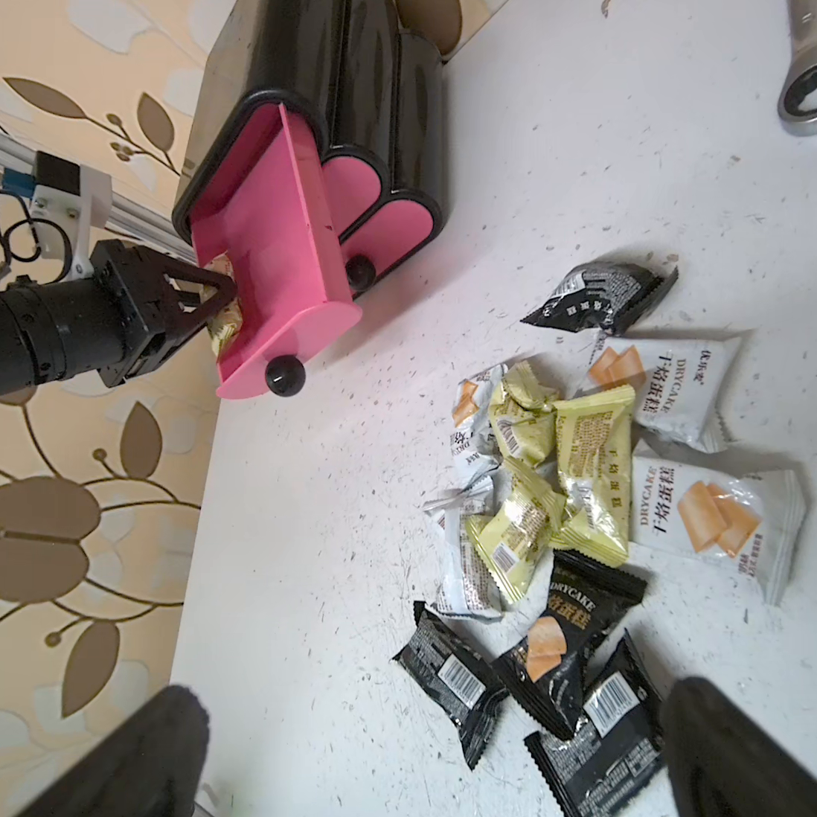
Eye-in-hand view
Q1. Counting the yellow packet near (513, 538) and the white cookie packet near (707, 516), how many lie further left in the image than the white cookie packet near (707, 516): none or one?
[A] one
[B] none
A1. A

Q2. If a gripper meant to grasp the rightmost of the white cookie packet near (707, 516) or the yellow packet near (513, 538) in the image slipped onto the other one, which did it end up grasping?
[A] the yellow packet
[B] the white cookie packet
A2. A

